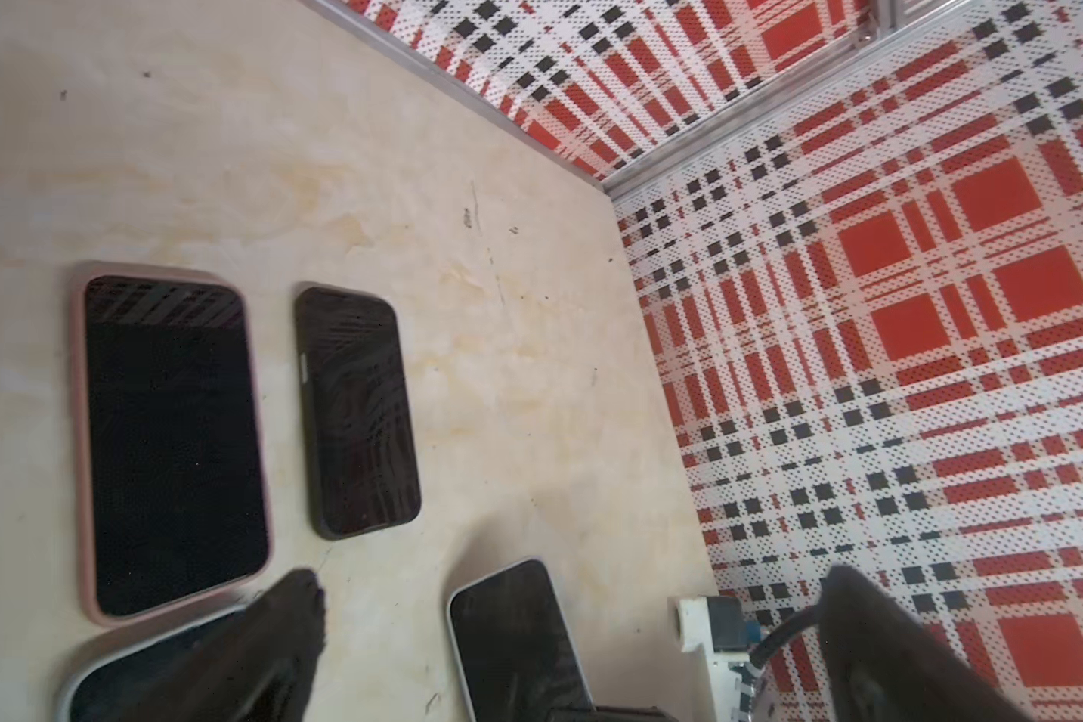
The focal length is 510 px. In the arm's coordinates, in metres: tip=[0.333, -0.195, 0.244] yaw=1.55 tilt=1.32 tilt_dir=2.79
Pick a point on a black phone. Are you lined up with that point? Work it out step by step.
Black phone: at (522, 677)
Spot straight below the gripper: (111, 697)
Offset right in the picture: about 0.234 m
Offset up in the picture: about 0.022 m
Picture right, in the arm's axes = (cos(yaw), sin(yaw)) = (cos(1.55), sin(1.55)) = (0.021, 1.000)
Picture up, in the arm's axes = (-sin(yaw), cos(yaw)) = (-1.000, 0.021)
Move = offset right * picture right + offset up * picture up = 0.234 * (0.021, 1.000) + 0.022 * (-1.000, 0.021) = (-0.017, 0.234) m
Goal = tip + move = (0.333, -0.195) + (-0.017, 0.234) = (0.316, 0.039) m
Length of the move = sqrt((-0.017)^2 + 0.234^2) = 0.235 m
Lined up (within 0.02 m)? 0.235 >= 0.02, so no
